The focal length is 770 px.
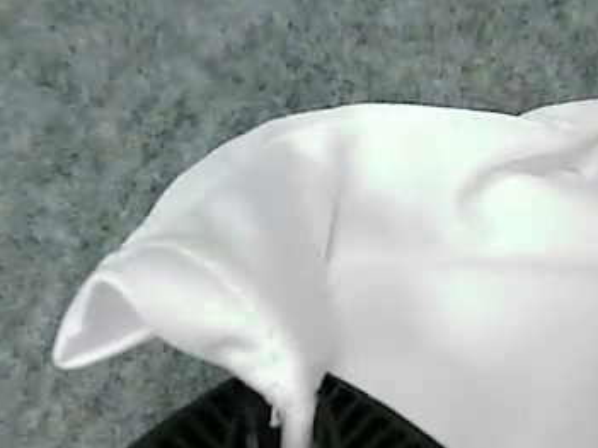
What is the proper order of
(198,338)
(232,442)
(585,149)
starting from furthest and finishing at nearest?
(585,149) > (198,338) > (232,442)

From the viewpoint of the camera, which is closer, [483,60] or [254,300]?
[254,300]

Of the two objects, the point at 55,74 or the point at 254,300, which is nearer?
the point at 254,300

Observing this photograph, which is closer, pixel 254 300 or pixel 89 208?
pixel 254 300

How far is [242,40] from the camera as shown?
0.178 m

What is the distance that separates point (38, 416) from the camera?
173mm

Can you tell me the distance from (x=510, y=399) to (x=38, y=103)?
12.1 cm

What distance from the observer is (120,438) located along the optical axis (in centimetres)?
17.3

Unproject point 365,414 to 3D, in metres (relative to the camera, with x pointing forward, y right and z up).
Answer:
(0.120, 0.010, -0.030)

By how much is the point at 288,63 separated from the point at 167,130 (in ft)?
0.102

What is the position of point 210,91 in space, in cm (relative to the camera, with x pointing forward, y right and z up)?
(17.7, -2.0, 3.0)

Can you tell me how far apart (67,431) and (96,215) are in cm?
4.9

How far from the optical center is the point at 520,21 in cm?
18.2

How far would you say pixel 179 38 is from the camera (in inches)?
6.98

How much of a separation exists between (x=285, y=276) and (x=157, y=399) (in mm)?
49

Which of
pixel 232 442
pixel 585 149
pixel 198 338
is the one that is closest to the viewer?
pixel 232 442

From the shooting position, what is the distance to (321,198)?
0.160 m

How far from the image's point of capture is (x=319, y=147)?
160mm

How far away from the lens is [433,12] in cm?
18.1

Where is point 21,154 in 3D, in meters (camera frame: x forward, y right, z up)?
(0.175, -0.062, 0.015)

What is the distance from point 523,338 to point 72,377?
9.9cm

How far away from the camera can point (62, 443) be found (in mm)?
172
